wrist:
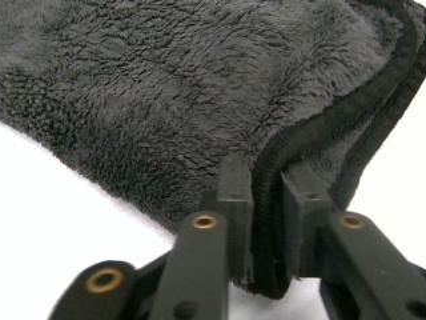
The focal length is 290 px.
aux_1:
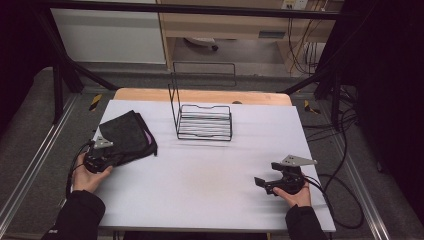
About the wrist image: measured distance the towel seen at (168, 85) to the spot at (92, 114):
2.8 centimetres.
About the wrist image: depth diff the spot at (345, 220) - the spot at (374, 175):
-5.0 centimetres.
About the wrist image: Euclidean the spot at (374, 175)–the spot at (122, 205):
10.8 centimetres.
